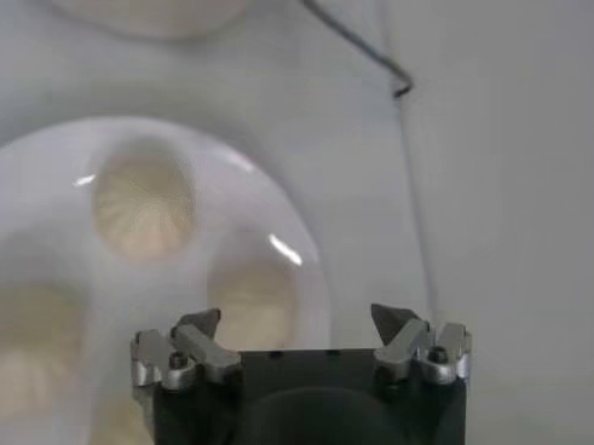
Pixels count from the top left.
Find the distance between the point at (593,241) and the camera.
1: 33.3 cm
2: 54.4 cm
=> 1
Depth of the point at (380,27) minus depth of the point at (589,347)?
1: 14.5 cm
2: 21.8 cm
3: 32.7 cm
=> 2
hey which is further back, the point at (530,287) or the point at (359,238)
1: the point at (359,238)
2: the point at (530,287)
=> 1
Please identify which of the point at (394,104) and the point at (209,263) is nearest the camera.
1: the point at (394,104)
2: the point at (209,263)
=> 2
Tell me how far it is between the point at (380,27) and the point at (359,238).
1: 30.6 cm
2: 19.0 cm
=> 1
